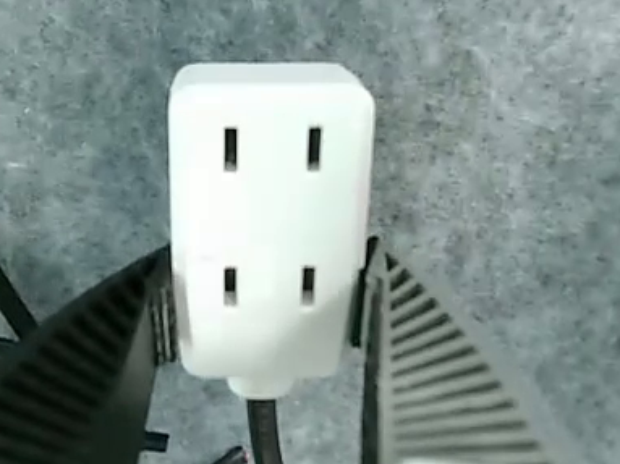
depth at the white outlet socket:
5 in.
the white outlet socket measured length:
2 in.
